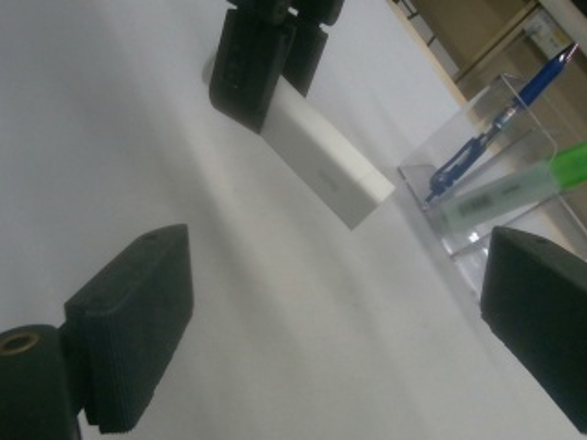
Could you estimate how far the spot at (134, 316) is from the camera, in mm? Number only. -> 69
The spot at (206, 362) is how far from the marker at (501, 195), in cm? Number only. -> 21.2
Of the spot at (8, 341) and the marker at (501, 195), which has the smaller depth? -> spot at (8, 341)
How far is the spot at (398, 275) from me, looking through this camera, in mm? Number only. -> 254
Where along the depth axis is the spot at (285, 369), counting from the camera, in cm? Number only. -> 18.0
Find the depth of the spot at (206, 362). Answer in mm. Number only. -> 164
